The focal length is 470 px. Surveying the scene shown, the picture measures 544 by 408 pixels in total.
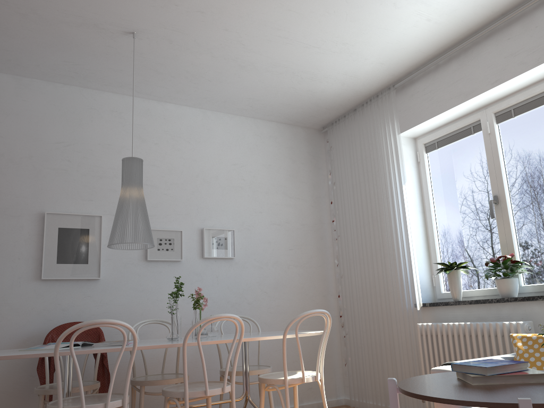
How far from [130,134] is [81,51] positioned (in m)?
0.86

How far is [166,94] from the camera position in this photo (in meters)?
4.28

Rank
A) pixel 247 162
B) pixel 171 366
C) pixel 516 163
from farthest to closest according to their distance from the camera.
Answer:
1. pixel 247 162
2. pixel 171 366
3. pixel 516 163

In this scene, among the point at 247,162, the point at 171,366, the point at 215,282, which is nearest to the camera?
the point at 171,366

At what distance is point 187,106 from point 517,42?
111 inches

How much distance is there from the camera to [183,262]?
419 cm

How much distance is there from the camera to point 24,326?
137 inches

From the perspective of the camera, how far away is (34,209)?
3.69 m

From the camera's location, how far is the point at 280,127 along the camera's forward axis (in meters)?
5.04

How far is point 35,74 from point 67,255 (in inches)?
59.1

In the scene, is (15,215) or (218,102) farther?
(218,102)

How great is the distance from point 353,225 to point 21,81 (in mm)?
3182

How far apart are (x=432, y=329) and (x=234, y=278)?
5.89ft

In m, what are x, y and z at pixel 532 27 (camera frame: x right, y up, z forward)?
(1.78, 1.27, 3.22)

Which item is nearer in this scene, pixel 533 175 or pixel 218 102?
pixel 533 175

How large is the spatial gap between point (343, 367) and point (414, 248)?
1.57m

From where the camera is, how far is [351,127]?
4744mm

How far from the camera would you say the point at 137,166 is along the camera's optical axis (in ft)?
10.1

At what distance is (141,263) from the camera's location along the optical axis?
13.1ft

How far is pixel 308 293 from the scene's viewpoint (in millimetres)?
4764

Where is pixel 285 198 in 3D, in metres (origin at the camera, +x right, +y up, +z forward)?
(0.14, 0.14, 4.87)

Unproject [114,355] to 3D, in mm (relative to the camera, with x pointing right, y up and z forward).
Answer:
(-1254, -1137, 3749)

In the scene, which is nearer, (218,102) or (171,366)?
(171,366)
